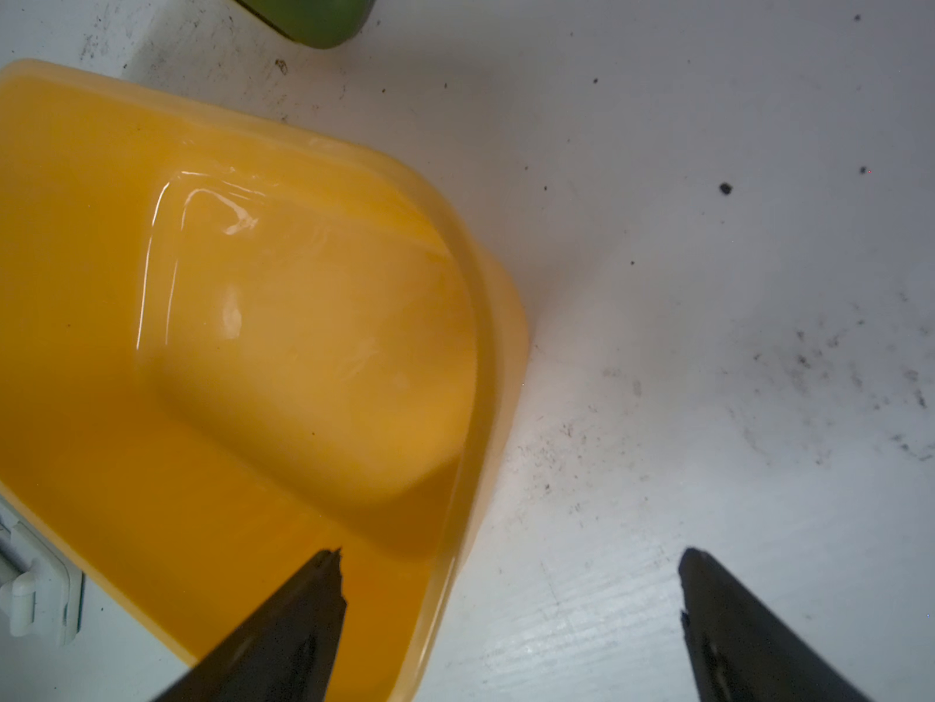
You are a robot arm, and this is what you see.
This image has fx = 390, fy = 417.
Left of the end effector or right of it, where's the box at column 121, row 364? left
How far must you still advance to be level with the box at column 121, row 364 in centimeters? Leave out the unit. 12.5
